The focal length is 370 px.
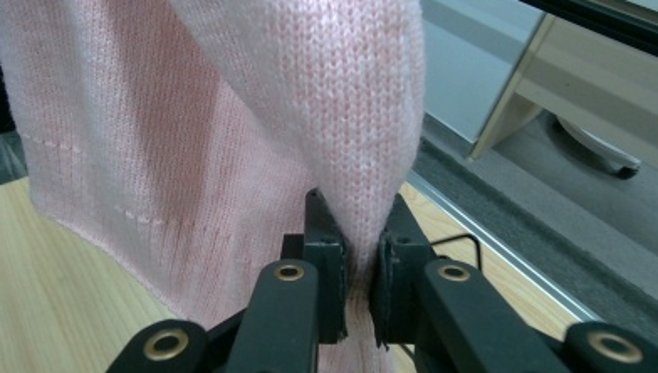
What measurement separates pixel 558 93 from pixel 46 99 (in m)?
1.366

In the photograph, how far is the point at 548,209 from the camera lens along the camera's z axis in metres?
1.346

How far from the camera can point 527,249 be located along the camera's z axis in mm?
1212

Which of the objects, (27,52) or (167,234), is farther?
(167,234)

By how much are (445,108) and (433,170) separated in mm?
272

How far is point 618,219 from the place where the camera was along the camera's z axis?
1.352 m

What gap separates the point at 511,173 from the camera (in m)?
1.462

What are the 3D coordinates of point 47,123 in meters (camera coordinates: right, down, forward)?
(-0.122, -0.027, 0.154)

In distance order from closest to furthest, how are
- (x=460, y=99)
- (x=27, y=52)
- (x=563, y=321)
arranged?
(x=27, y=52) < (x=563, y=321) < (x=460, y=99)

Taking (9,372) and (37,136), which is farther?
(9,372)

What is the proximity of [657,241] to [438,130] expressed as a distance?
0.850 metres

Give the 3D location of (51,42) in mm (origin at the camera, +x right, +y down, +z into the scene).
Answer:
(-100, -52, 128)

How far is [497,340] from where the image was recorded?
5.3 centimetres

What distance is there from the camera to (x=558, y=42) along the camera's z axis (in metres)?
1.126

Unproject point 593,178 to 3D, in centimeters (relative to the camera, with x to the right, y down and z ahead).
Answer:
(107.0, -3.0, 149.5)

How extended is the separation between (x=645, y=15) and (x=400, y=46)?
121.8 centimetres

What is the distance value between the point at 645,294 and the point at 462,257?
3.669 feet

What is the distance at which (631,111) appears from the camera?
3.462 ft

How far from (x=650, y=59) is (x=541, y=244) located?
0.598 m

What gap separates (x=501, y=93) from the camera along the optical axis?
4.247 feet

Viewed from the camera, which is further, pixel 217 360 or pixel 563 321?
pixel 563 321

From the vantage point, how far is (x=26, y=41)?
0.128 m

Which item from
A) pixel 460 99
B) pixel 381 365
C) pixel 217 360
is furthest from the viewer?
pixel 460 99
